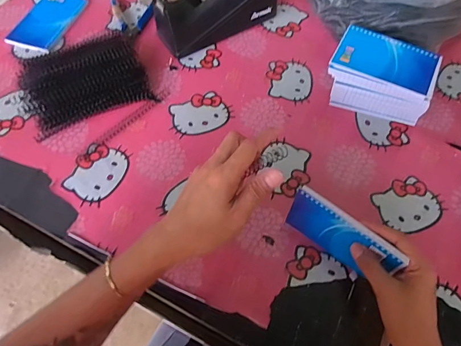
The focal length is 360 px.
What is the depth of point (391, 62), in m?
0.486
